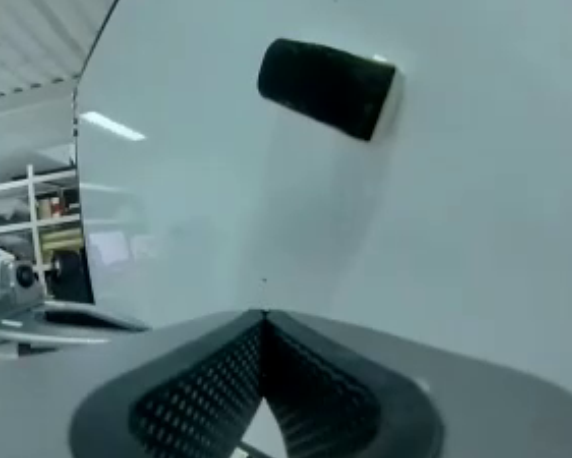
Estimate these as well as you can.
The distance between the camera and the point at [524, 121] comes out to 6.1 inches.
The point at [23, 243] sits 130.3 inches from the camera.
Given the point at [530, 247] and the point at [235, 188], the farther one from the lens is the point at [235, 188].
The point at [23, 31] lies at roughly 73.3 inches from the camera.
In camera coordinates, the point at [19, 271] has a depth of 8.1 inches.
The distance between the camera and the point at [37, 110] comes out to 121.3 inches.
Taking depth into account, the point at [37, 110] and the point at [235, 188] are 173.0 inches apart.
